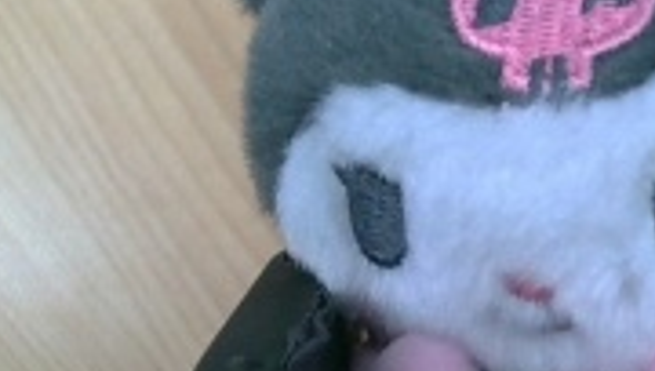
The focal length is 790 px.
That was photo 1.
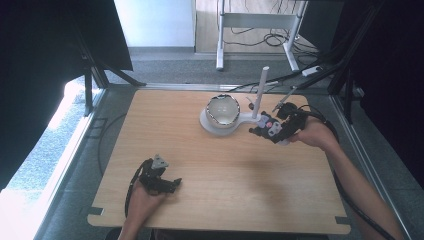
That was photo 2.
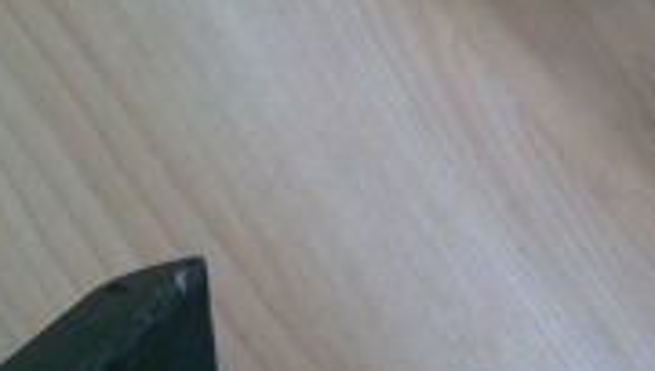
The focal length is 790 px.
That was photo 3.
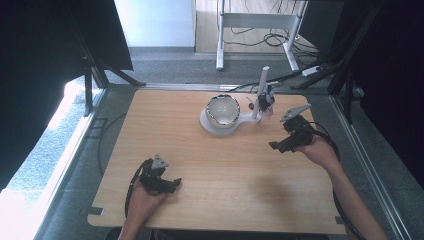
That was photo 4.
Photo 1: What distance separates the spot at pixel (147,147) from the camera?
Roughly 0.263 m.

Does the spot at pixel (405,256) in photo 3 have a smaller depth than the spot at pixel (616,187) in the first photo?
No.

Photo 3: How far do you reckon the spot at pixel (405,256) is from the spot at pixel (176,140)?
Roughly 0.080 m.

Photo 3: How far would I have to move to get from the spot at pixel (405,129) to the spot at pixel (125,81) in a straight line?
Roughly 0.089 m.

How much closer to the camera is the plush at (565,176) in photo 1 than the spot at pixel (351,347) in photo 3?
0.163 m.

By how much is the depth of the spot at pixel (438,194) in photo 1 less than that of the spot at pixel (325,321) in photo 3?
0.163 m.

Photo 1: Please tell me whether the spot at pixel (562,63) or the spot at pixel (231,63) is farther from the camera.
The spot at pixel (231,63).

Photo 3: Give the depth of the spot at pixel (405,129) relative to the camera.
Roughly 0.256 m.

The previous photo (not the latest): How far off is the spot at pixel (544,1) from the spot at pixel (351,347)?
Roughly 0.138 m.

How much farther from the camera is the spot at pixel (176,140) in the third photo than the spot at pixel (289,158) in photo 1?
0.182 m.

